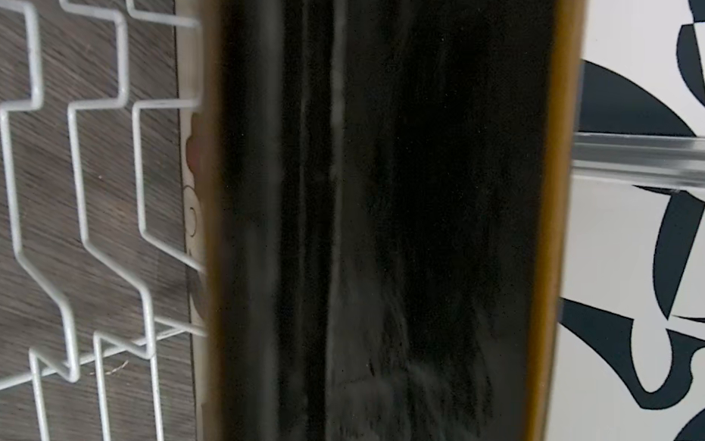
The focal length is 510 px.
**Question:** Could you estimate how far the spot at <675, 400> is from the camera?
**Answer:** 452 mm.

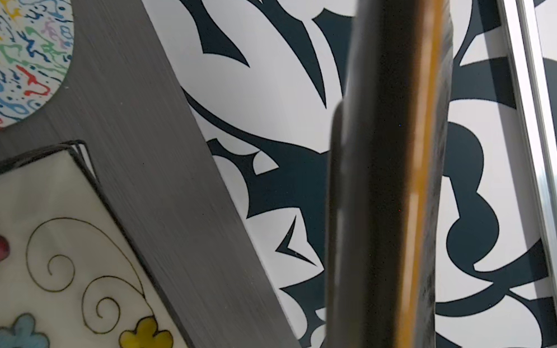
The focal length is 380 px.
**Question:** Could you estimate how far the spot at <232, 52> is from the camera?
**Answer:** 506 mm.

